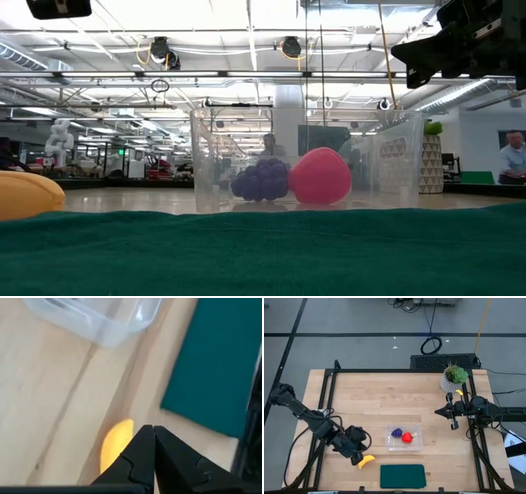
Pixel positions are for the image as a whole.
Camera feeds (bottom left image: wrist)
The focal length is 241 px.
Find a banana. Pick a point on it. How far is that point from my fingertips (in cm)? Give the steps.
Where the fingertips would meet: at (155, 438), depth: about 11.0 cm
Banana: at (115, 446), depth: about 25.5 cm
Forward = object depth - fingertip depth = 25.5 - 11.0 = 14.5 cm
Right of the fingertips: about -2.9 cm
Down from the fingertips: about 3.4 cm
Distance = sqrt(forward^2 + right^2 + down^2) = sqrt(14.5^2 + (-2.9)^2 + 3.4^2) = 15.2 cm
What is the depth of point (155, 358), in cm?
31.0
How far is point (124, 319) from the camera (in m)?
0.302
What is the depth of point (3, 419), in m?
0.246
